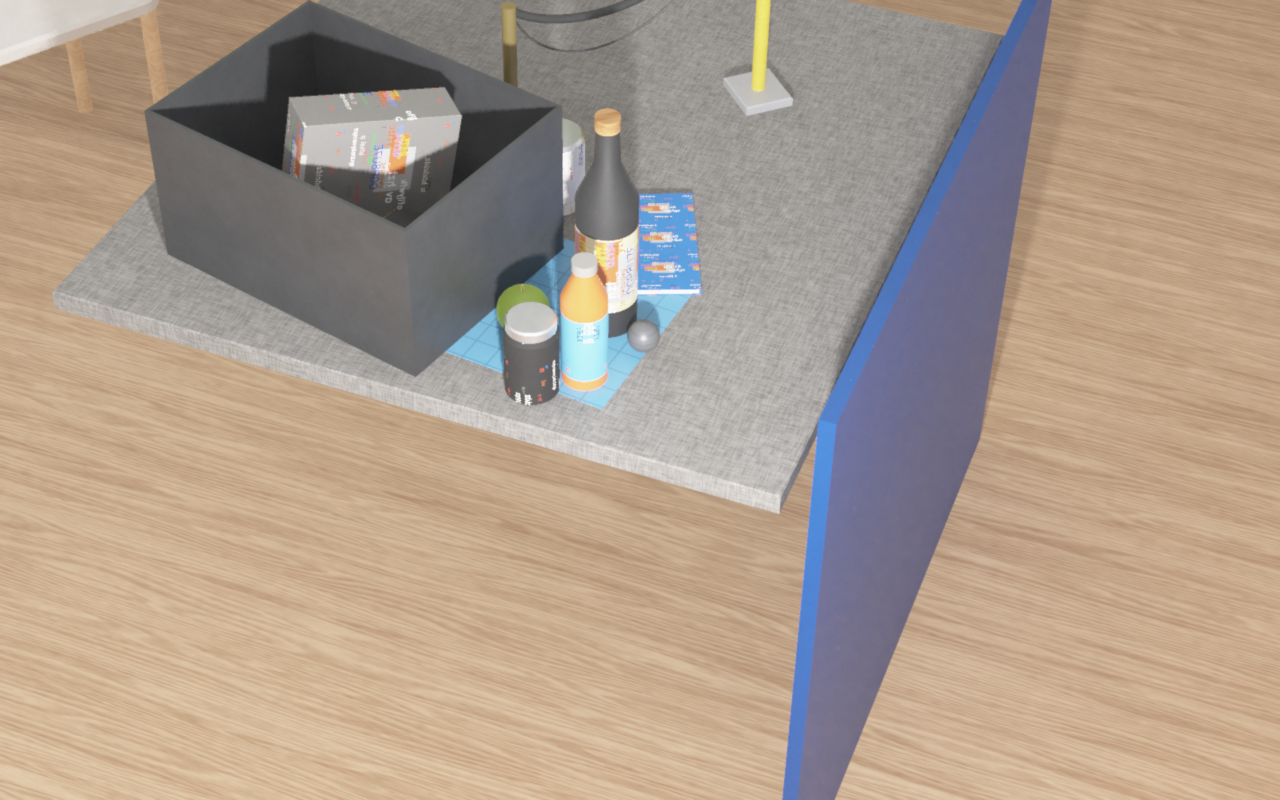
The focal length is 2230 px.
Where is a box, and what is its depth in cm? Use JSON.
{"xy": [375, 147], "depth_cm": 266.0}
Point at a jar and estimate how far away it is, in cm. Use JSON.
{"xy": [531, 353], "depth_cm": 255.7}
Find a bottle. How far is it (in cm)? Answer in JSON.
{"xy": [584, 326], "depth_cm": 257.2}
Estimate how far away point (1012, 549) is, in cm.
355.5
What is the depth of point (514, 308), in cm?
257.5
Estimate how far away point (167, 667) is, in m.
3.348
